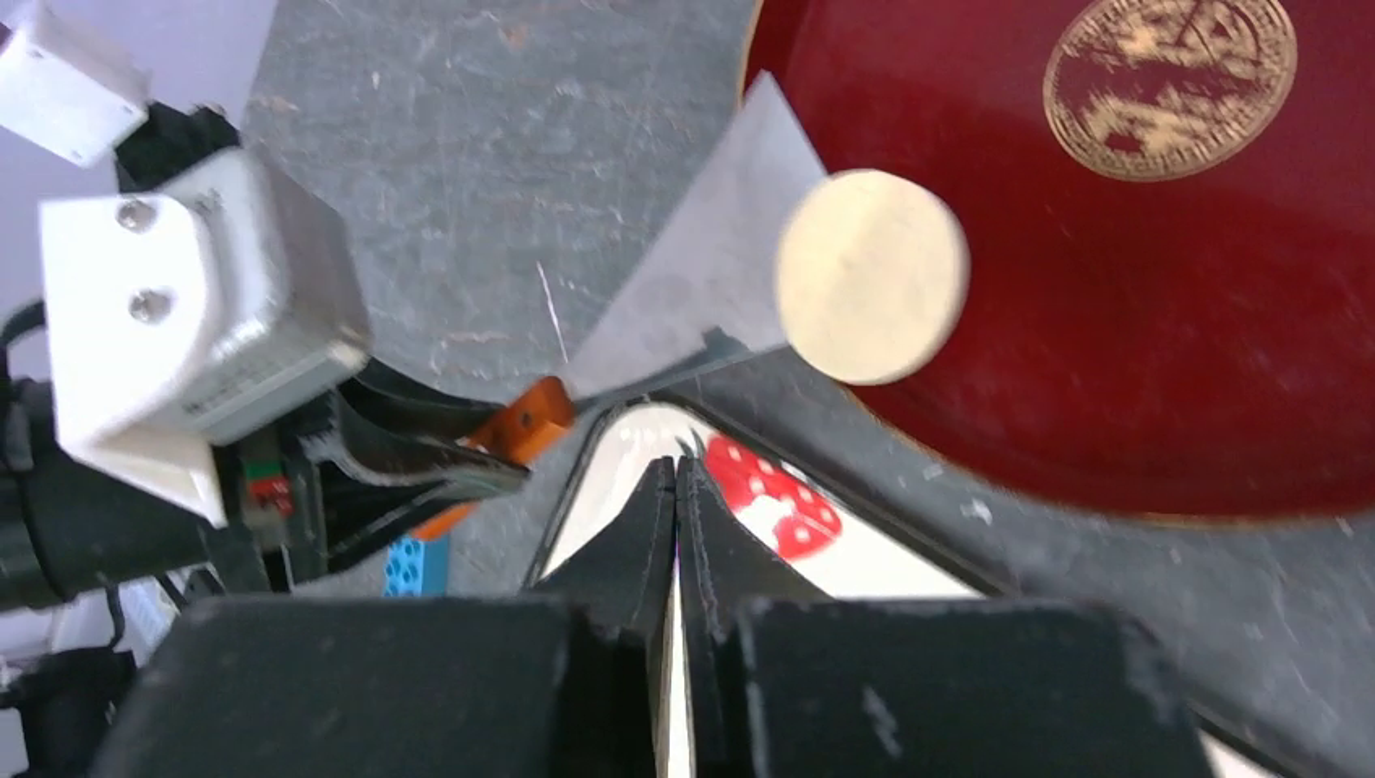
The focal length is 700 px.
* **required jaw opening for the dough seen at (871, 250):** 5 cm
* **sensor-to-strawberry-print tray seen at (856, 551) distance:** 29 cm
